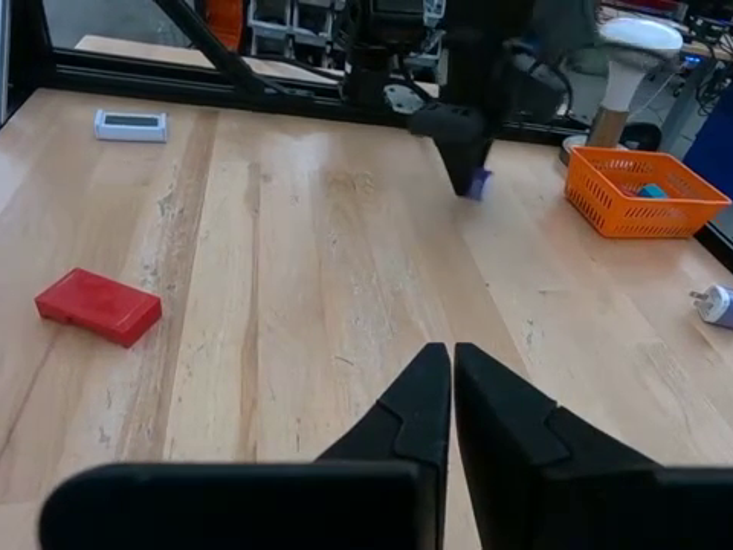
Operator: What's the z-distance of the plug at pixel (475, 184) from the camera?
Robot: 49.5 centimeters
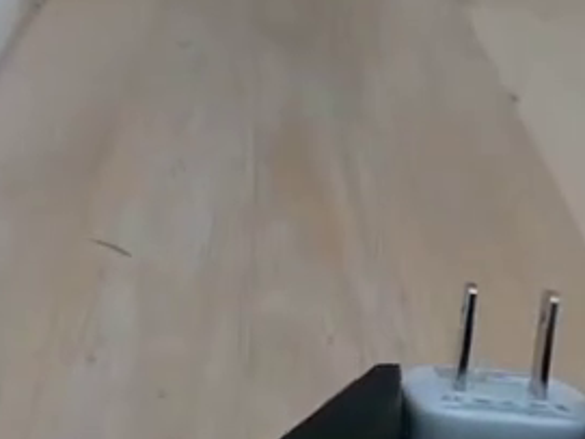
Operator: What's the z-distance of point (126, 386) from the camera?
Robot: 16.0 centimeters
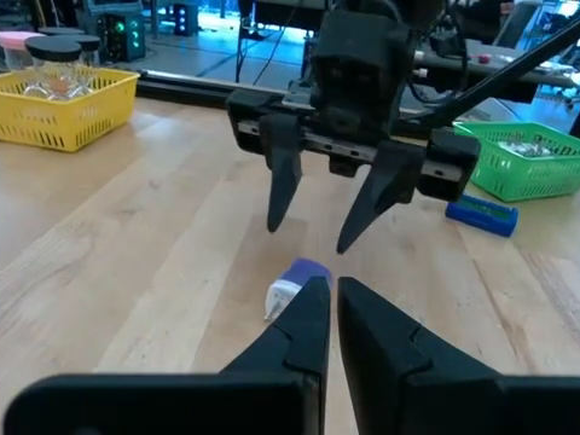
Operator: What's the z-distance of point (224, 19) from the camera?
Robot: 514.5 centimeters
